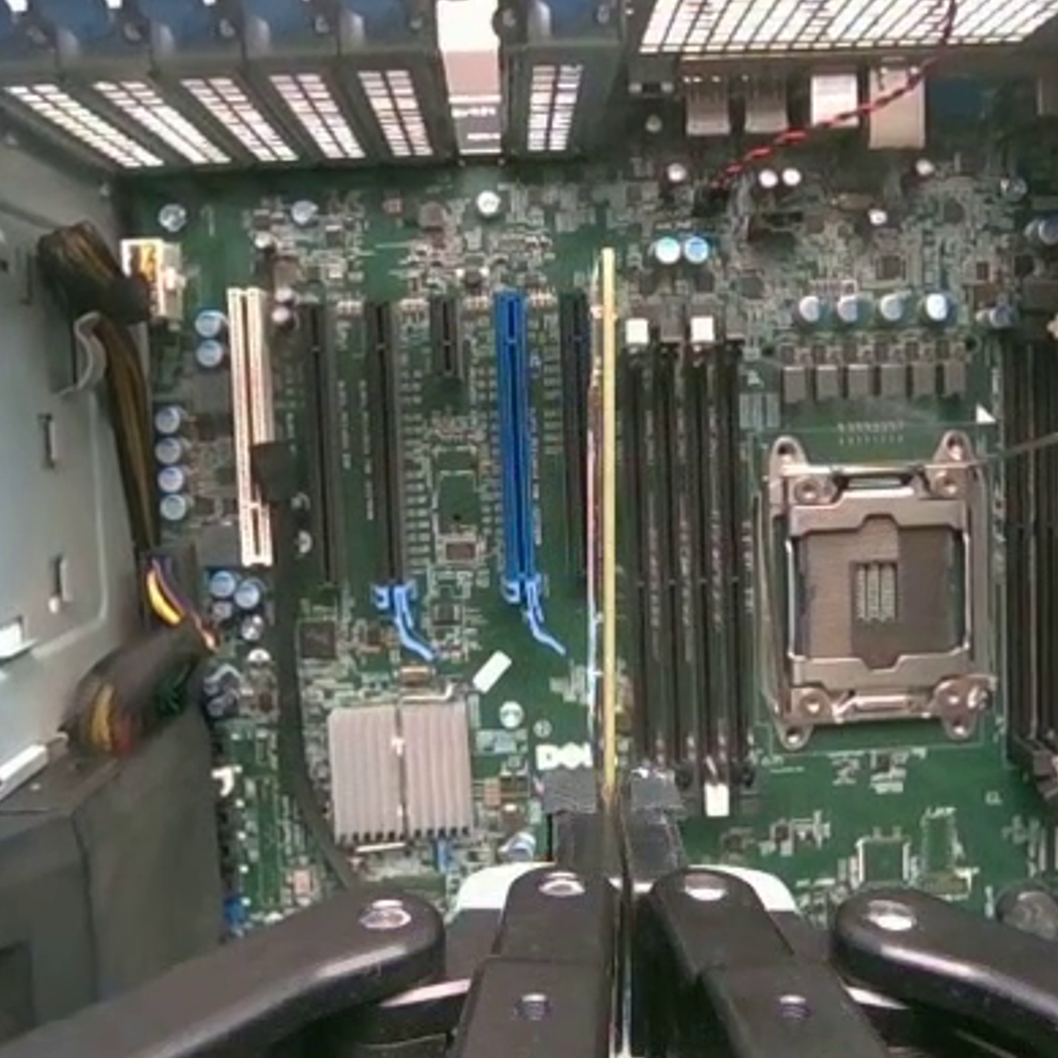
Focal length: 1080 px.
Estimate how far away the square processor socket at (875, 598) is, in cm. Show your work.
Physical size ≈ 8.3 cm
Edge pixels: (871, 466), (879, 719)
Size in the image = sqrt((879 - 871)^2 + (719 - 466)^2) = 253 px
Depth = focal length * physical size / size in the image = 1080 * 8.3 / 253 = 35.4 cm
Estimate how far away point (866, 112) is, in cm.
28.9
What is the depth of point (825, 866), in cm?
35.9
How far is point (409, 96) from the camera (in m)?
0.27
